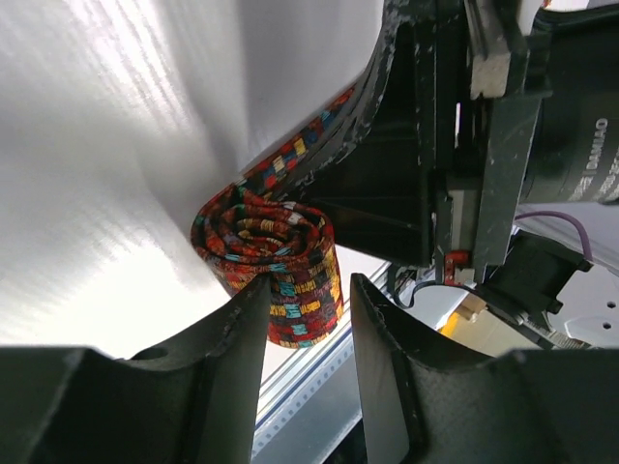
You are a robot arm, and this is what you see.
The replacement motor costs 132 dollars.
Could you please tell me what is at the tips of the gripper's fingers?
A rolled-up strap
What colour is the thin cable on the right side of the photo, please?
Purple
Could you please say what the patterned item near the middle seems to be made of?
Woven fabric
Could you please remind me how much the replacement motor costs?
132 dollars
Is the coil located at [276, 255] on the left or right of the gripper as seen in the photo? Answer in a sentence.
The lateral correction needed for the coil located at [276, 255] is to the left.
